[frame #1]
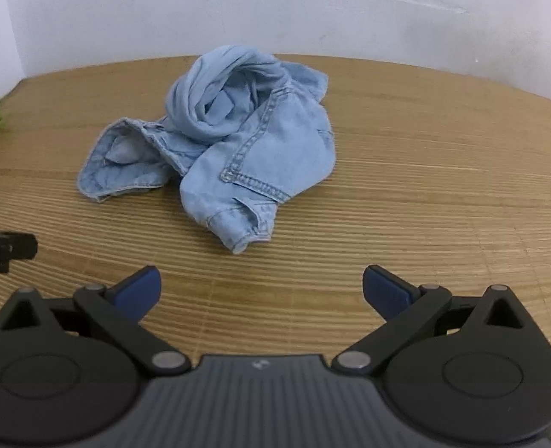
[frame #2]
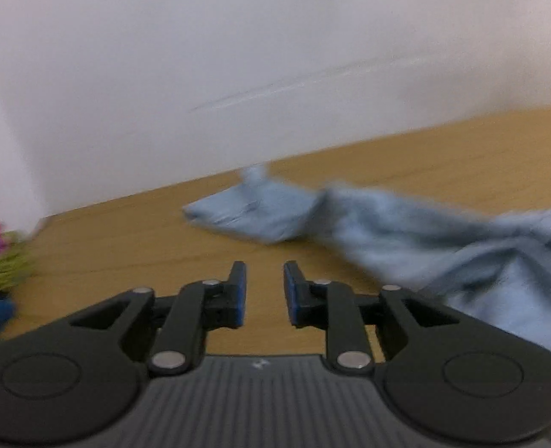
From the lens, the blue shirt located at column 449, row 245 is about 10.6 inches away.
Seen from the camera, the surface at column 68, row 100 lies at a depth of 23.5 inches.
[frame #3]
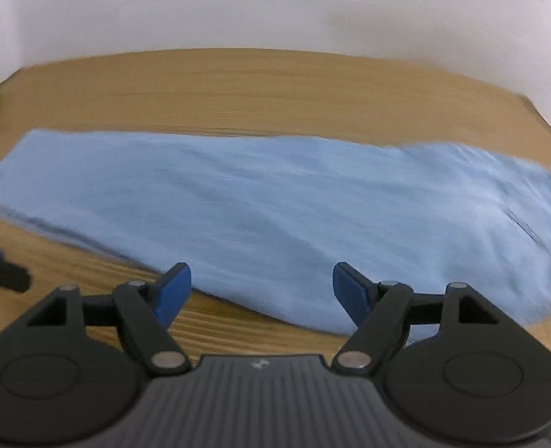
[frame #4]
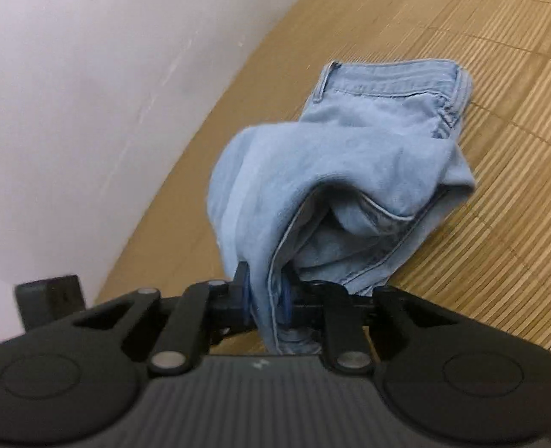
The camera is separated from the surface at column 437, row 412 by 1.7 inches.
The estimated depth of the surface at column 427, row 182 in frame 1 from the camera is 13.0 inches.
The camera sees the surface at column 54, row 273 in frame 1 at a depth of 9.5 inches.
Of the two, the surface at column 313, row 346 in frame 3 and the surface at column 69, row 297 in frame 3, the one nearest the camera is the surface at column 69, row 297 in frame 3.
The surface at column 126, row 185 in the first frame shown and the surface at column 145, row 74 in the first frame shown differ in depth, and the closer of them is the surface at column 126, row 185 in the first frame shown.
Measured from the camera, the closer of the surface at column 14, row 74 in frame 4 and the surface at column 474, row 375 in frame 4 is the surface at column 474, row 375 in frame 4.
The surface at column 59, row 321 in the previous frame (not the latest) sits 3.0 inches from the camera.
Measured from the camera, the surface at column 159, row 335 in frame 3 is 2.7 inches away.
